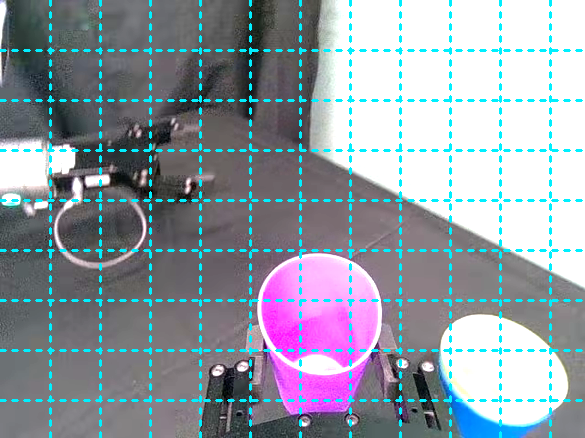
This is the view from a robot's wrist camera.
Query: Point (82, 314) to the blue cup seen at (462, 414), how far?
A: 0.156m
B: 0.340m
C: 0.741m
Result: B: 0.340m
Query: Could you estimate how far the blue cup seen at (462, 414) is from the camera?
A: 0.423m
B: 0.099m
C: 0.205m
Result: C: 0.205m
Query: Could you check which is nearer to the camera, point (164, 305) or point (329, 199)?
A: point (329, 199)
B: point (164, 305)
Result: B: point (164, 305)
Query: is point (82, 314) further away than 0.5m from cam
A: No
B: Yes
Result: A: No
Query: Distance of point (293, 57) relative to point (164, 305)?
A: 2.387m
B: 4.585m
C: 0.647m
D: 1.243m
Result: C: 0.647m
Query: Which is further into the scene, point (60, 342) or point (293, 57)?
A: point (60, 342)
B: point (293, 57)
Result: B: point (293, 57)
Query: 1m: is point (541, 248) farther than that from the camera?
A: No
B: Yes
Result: A: No
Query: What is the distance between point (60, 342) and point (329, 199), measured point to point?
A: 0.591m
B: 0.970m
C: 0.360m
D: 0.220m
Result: C: 0.360m
